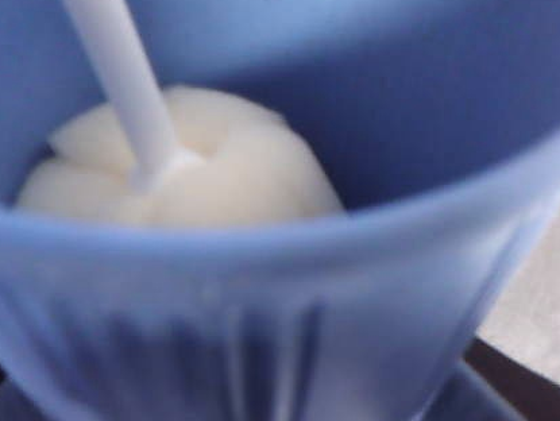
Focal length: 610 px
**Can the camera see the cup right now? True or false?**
True

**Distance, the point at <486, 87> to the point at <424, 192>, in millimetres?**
That's roughly 23 millimetres.

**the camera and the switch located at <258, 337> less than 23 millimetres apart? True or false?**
There isn't a switch in this view.

